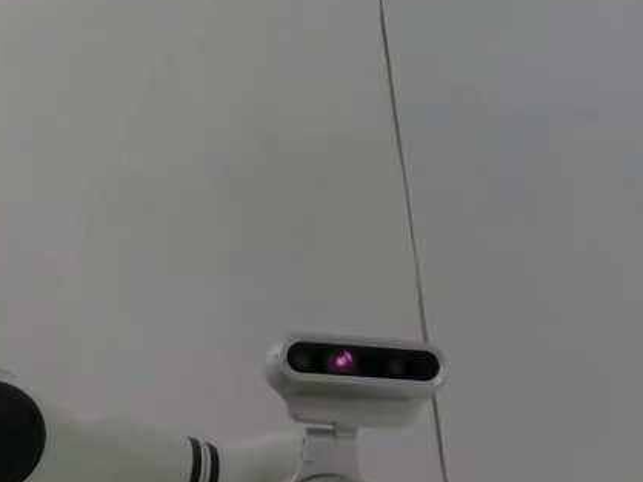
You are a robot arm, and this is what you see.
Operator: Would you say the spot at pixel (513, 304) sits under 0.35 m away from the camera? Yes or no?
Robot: No
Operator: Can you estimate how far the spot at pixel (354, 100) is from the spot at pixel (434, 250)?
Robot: ~0.16 m
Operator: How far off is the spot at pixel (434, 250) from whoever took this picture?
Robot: ~0.86 m
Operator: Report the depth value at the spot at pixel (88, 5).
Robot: ~0.88 m
